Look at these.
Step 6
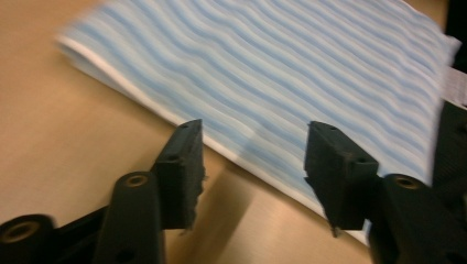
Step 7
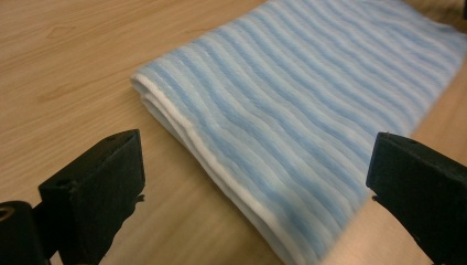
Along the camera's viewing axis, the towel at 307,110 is 166mm out.
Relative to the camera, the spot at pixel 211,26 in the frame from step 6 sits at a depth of 184mm.
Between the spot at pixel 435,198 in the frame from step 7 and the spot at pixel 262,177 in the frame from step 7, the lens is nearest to the spot at pixel 435,198 in the frame from step 7.
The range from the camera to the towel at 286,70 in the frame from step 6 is 184mm.
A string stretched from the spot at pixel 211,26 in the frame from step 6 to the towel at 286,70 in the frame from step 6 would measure 68mm.
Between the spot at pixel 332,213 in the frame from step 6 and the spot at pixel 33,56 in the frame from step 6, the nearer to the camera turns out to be the spot at pixel 332,213 in the frame from step 6.
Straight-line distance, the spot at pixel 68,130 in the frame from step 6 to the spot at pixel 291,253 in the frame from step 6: 138mm.
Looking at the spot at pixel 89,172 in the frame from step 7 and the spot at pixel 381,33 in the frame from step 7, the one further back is the spot at pixel 381,33 in the frame from step 7.
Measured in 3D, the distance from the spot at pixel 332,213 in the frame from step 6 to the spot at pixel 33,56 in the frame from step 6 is 179mm.
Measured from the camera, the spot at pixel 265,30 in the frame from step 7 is 203mm away.
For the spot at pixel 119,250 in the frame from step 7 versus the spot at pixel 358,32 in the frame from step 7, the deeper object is the spot at pixel 358,32 in the frame from step 7.
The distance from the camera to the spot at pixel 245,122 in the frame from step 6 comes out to 156mm.
